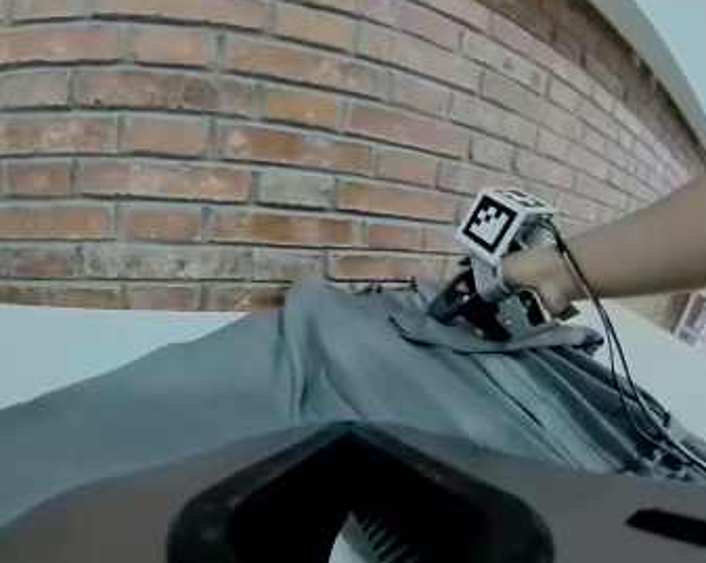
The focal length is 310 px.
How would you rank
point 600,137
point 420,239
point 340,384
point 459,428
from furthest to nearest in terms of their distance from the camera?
point 600,137
point 420,239
point 340,384
point 459,428

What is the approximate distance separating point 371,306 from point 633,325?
0.62 m

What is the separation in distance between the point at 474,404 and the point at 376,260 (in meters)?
0.32

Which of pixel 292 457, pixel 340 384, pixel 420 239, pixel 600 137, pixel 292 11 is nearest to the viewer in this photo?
pixel 292 457

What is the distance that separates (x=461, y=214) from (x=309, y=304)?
1.139 feet

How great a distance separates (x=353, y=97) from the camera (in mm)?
420

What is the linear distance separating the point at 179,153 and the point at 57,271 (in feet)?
0.82

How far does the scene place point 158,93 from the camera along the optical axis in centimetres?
32.4

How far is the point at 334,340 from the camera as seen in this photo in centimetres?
34.2

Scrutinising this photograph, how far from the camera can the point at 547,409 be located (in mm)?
288

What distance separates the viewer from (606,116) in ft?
2.10

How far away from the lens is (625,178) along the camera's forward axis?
0.77 m

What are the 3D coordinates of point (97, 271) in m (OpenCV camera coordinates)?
(-0.365, -0.013, 0.376)

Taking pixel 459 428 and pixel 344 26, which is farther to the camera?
pixel 344 26

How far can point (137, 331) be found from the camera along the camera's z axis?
31.9 centimetres

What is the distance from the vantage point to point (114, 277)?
389mm

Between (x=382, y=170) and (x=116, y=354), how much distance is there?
17.27 inches

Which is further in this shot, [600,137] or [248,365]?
[600,137]

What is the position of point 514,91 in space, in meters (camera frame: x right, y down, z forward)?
(0.311, -0.363, 0.513)

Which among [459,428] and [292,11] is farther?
[292,11]

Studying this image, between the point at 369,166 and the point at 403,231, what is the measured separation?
5.16 inches

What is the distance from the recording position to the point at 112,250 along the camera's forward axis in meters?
0.38

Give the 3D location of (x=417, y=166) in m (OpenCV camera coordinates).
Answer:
(0.109, -0.192, 0.504)
